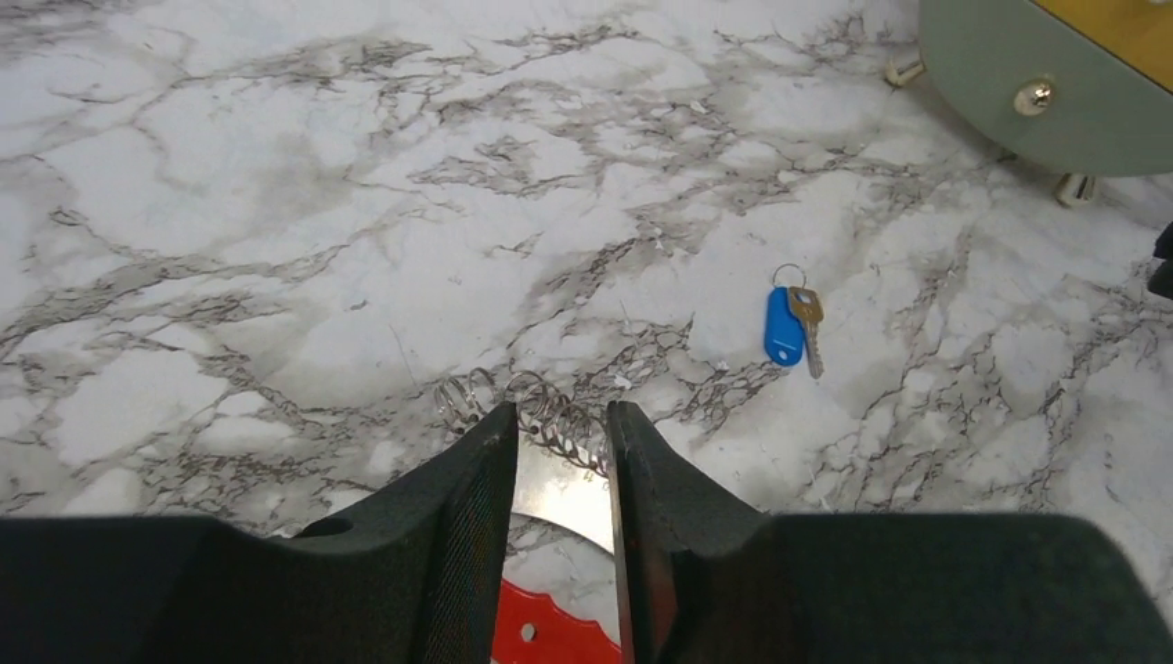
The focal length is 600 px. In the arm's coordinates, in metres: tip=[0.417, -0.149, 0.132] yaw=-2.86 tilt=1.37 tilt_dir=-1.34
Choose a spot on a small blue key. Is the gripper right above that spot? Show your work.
Small blue key: at (783, 328)
Going straight down, the gripper lands at: (506, 513)
Offset right in the image ≈ 0.142 m
Offset up in the image ≈ 0.104 m
Image right, in the arm's axes = (cos(yaw), sin(yaw)) = (cos(-2.86), sin(-2.86)) = (-0.961, -0.278)
Image up, in the arm's axes = (-sin(yaw), cos(yaw)) = (0.278, -0.961)
Move = offset right * image right + offset up * image up = 0.142 * (-0.961, -0.278) + 0.104 * (0.278, -0.961) = (-0.108, -0.139) m
Goal = tip + move = (0.417, -0.149) + (-0.108, -0.139) = (0.309, -0.288) m
Distance to move = sqrt((-0.108)^2 + (-0.139)^2) = 0.176 m
Lined up (within 0.02 m)? 0.176 >= 0.02, so no
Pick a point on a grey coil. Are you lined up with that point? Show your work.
Grey coil: at (559, 422)
Going straight down, the gripper lands at: (506, 513)
Offset right in the image ≈ 0.021 m
Offset up in the image ≈ 0.042 m
Image right, in the arm's axes = (cos(yaw), sin(yaw)) = (cos(-2.86), sin(-2.86)) = (-0.961, -0.278)
Image up, in the arm's axes = (-sin(yaw), cos(yaw)) = (0.278, -0.961)
Move = offset right * image right + offset up * image up = 0.021 * (-0.961, -0.278) + 0.042 * (0.278, -0.961) = (-0.009, -0.046) m
Goal = tip + move = (0.417, -0.149) + (-0.009, -0.046) = (0.408, -0.195) m
Distance to move = sqrt((-0.009)^2 + (-0.046)^2) = 0.047 m
Lined up (within 0.02 m)? 0.047 >= 0.02, so no
